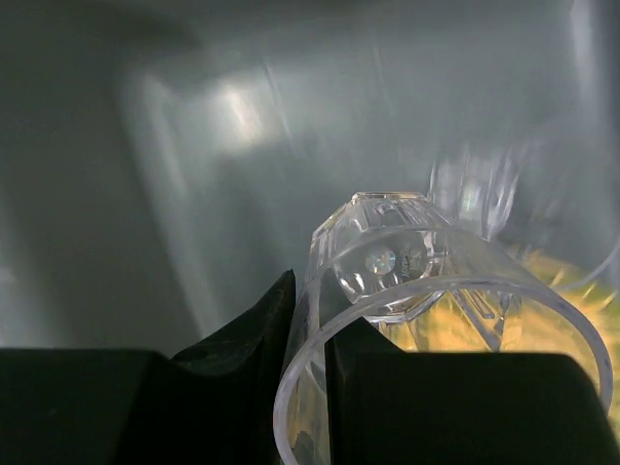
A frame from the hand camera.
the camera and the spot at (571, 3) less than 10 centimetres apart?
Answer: no
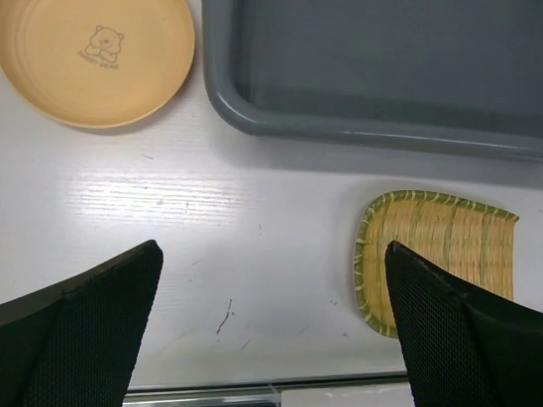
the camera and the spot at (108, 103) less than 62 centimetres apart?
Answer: yes
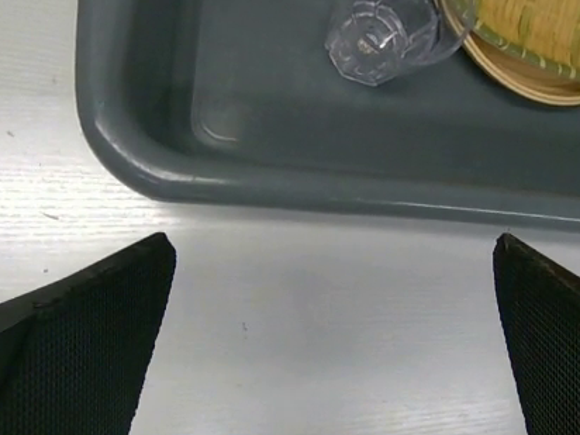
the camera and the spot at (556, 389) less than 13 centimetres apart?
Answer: yes
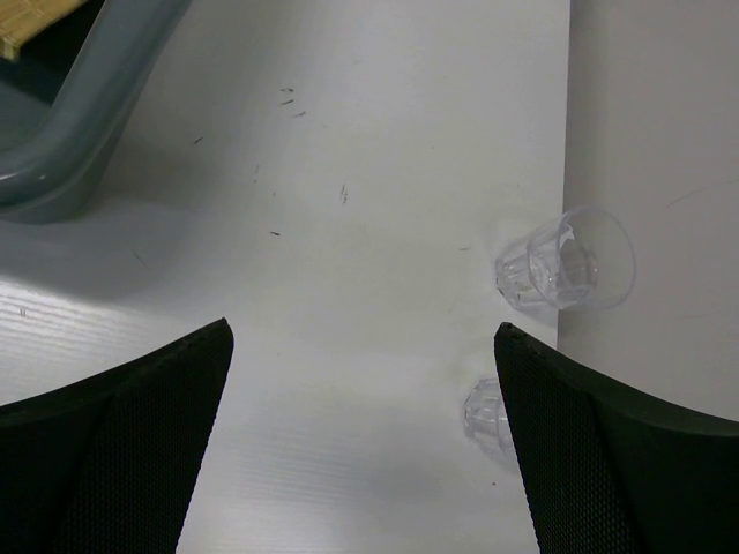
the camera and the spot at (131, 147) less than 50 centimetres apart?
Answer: yes
